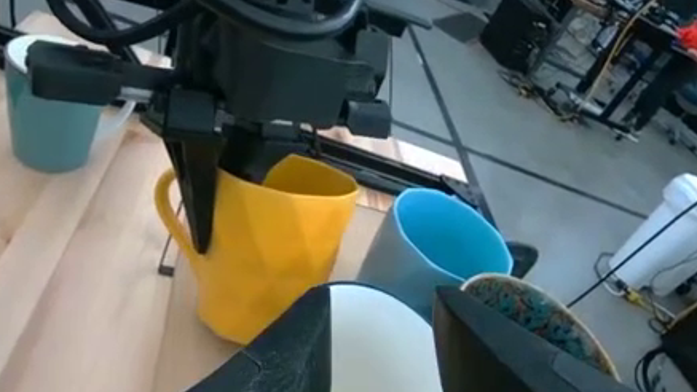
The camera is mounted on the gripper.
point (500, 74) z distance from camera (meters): 4.9
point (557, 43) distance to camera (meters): 4.9
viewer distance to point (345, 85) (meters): 0.2
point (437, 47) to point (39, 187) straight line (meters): 4.5
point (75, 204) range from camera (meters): 0.5
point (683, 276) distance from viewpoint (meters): 2.7
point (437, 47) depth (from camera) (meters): 4.7
